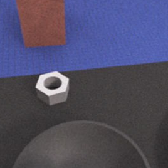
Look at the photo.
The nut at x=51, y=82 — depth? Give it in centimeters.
27.8 centimetres
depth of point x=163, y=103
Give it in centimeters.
27.0 centimetres
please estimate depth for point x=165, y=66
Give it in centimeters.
31.5 centimetres
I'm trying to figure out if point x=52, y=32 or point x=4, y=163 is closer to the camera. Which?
Point x=4, y=163
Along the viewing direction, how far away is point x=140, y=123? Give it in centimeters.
25.0 centimetres
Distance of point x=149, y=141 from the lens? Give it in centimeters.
23.5 centimetres
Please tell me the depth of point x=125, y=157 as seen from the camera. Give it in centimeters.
20.5 centimetres
